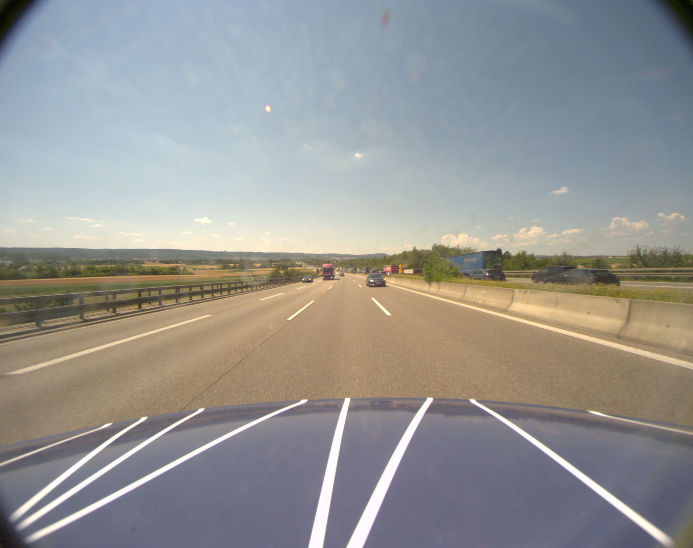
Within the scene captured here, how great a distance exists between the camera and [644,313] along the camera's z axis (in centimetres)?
473

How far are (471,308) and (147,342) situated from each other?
1131cm

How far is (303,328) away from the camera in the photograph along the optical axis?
763cm

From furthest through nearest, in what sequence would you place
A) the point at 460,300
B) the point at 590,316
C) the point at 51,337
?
the point at 460,300 → the point at 51,337 → the point at 590,316

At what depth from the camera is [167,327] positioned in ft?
28.2

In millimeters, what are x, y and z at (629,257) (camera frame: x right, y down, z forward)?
(29250, -2033, 25270)

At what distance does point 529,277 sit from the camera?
34.1 meters

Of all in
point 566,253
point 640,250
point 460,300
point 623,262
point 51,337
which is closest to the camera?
point 51,337

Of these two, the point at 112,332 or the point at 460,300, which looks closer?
the point at 112,332

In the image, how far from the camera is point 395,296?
16289 mm

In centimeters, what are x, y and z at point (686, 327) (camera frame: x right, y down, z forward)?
(579, 86, 416)

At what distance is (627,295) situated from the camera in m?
7.10

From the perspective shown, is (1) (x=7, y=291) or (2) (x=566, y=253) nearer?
(2) (x=566, y=253)

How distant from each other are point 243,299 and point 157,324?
30.0 ft

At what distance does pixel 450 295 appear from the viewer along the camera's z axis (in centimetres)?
1350

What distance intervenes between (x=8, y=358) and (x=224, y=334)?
457 centimetres

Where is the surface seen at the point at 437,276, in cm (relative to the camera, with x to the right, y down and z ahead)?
(587, -1, 1589)

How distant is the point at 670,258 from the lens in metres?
22.6

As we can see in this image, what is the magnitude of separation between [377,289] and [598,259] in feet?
90.2

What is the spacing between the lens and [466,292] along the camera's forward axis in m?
11.8

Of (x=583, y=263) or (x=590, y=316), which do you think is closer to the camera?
(x=590, y=316)

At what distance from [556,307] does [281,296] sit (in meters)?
17.4

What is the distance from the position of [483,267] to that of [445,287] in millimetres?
21024
